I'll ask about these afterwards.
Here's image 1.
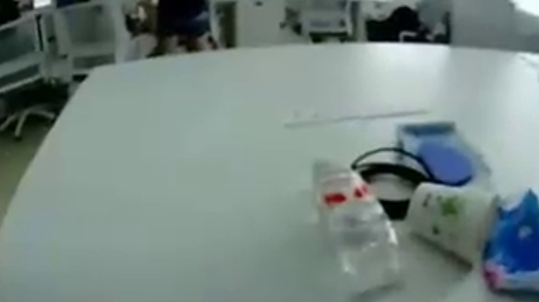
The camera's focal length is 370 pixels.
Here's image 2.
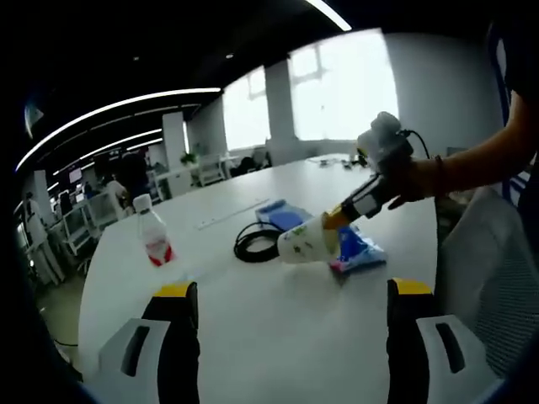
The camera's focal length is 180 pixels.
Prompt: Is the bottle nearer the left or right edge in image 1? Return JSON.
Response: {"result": "right"}

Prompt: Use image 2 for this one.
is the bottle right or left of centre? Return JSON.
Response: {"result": "left"}

